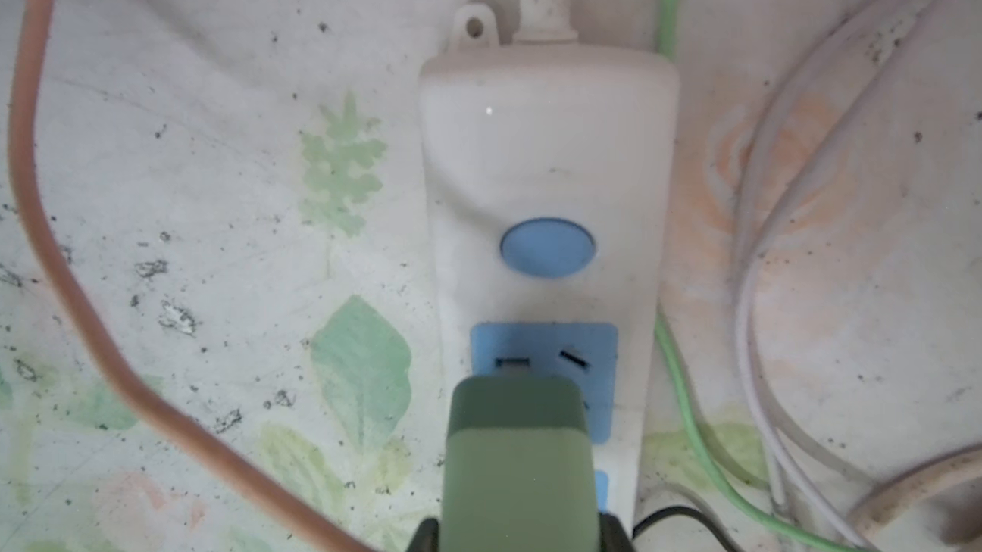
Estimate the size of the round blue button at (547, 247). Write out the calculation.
Real span ≈ 2.0 cm
Edge pixels: (500, 247), (595, 247)
Span in pixels = 595 - 500 = 95 px
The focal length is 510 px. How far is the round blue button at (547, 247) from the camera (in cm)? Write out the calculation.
Distance = focal length · real span / span in pixels = 510 · 2.0 / 95 = 10.7 cm
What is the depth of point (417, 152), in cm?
13.0
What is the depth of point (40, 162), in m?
0.132
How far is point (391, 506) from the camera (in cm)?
18.0
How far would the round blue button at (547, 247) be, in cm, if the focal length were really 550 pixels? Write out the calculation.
Distance = focal length · real span / span in pixels = 550 · 2.0 / 95 = 11.6 cm
